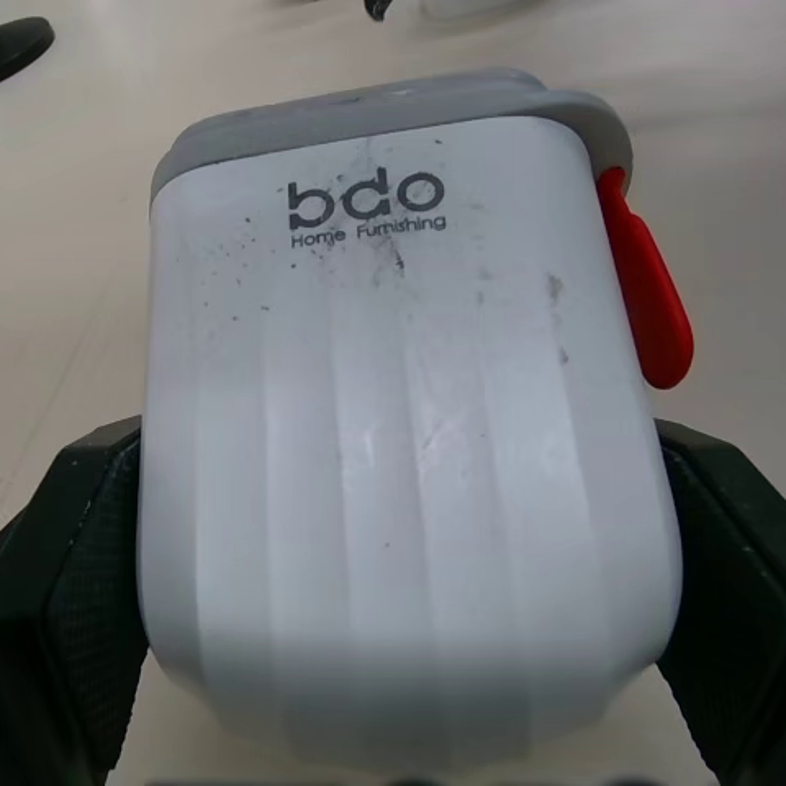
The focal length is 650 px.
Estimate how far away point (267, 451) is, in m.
0.07
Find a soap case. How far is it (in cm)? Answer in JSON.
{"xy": [402, 460], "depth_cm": 6.7}
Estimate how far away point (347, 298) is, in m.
0.07
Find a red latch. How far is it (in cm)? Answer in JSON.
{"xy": [642, 295], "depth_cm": 9.4}
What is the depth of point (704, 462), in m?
0.07
